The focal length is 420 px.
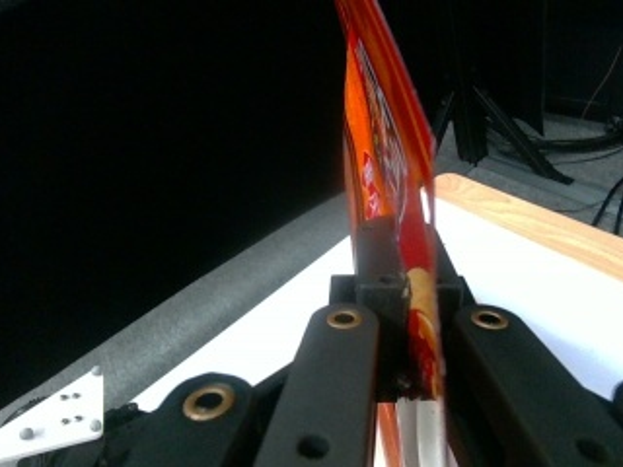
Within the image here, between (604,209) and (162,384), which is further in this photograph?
(604,209)

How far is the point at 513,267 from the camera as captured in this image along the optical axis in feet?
1.332

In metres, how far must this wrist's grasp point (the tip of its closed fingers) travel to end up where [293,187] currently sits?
1.295

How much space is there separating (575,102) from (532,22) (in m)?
0.402

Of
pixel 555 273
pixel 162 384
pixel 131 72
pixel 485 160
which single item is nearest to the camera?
pixel 555 273

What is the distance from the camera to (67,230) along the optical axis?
3.624ft

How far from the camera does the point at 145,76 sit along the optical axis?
1.024 metres

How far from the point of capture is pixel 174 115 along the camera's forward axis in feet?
3.611

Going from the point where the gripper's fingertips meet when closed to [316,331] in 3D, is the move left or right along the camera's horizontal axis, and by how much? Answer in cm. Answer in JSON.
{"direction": "left", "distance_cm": 1.8}

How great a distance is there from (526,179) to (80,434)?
4.750ft

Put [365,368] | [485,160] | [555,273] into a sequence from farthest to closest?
1. [485,160]
2. [555,273]
3. [365,368]

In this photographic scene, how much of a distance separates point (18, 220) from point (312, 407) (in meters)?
1.189

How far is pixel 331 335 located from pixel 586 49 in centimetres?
157.6

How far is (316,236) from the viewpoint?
1.576 metres

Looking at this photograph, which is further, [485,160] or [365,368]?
[485,160]

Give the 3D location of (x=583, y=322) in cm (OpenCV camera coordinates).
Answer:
(23.2, 7.6, 33.9)

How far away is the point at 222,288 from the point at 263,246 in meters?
0.224

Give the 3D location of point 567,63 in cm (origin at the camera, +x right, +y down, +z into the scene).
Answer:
(84.1, -56.1, 131.1)

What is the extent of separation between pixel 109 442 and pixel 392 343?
12.96 inches

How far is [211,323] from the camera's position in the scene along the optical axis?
4.759 ft

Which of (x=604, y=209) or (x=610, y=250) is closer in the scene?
(x=610, y=250)

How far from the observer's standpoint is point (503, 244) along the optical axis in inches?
17.01

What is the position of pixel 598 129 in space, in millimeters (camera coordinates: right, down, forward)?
(1036, -377, 1430)

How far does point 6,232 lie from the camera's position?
1033 millimetres

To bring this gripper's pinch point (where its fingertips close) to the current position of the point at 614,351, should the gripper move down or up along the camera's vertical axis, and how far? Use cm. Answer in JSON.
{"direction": "down", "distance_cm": 8.5}

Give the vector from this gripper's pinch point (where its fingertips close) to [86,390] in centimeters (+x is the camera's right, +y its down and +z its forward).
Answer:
(-17.6, 10.2, 19.9)

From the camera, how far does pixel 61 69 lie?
93.5 cm
